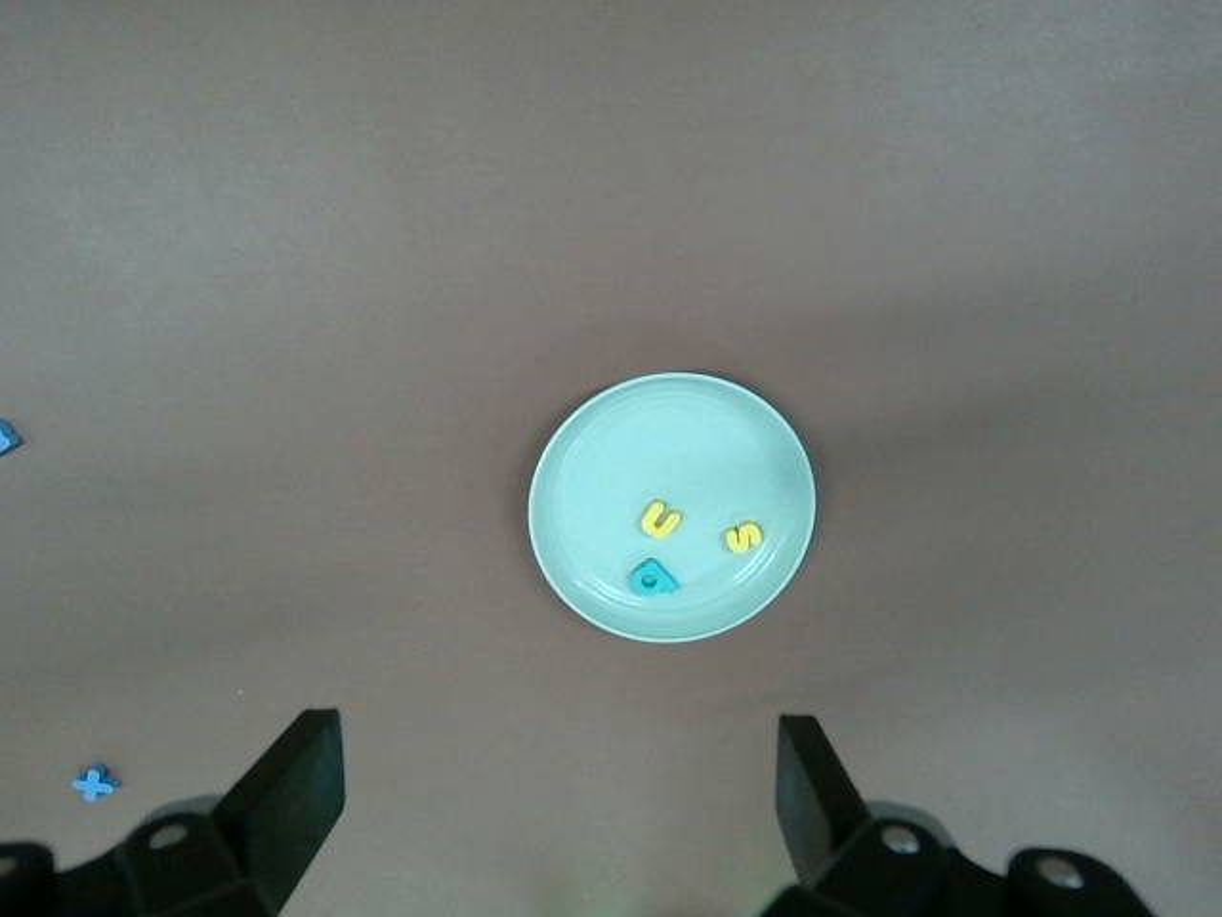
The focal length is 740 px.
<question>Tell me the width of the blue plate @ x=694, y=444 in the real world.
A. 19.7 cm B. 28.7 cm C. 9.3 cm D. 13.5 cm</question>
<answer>A.</answer>
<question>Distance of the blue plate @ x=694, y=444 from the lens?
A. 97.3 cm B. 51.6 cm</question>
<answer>B.</answer>
